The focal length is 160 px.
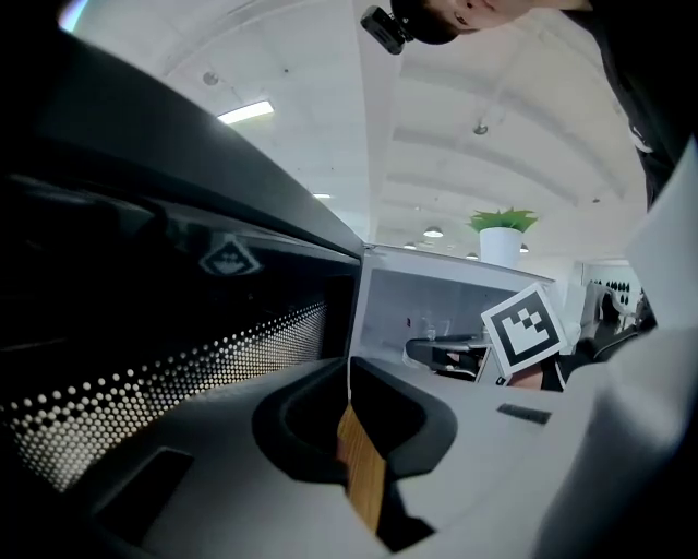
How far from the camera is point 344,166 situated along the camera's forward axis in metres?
4.191

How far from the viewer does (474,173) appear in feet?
10.147

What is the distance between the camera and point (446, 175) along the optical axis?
3548 millimetres

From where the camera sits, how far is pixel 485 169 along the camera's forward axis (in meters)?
2.836

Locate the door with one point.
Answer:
[165,329]

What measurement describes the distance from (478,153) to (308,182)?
16.512 ft

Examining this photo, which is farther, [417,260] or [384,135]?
[384,135]

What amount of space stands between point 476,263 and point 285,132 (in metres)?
4.534

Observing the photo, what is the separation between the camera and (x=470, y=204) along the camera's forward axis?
14.449 feet

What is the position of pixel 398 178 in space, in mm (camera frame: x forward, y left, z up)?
(4167, -1401, 2829)

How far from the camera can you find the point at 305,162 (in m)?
4.074

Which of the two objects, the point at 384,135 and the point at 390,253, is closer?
the point at 390,253

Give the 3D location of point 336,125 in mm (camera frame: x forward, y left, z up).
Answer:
(2673, 261, 3157)

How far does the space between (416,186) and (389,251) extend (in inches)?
205.67

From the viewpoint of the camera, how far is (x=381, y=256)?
0.219 meters

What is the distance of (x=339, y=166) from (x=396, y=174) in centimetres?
161.2

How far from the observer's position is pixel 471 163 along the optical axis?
2833 millimetres
